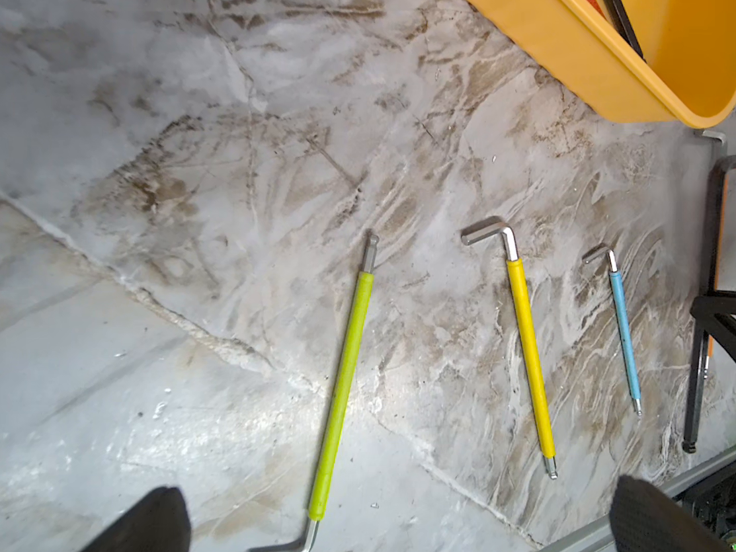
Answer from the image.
Work out how far pixel (562, 391) is from the camera's viewpoint. (Unit: inches)
Answer:
12.4
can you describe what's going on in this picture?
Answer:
a few hex keys with colored sleeves are spread out on a marble-patterned surface, seen from above. there's part of a yellow-orange bin in the top right corner, and dark gripper tips show at the bottom edge.
Roughly how far is the yellow-orange storage box at (528, 0) from pixel (475, 303) in the actual scene, in inches?
Answer:
6.1
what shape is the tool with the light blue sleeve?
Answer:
like an l, with a short bent end
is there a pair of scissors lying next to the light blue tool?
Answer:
no, i don't see any scissors next to it.
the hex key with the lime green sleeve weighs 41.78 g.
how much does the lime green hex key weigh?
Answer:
the lime green hex key weighs 41.78 g.
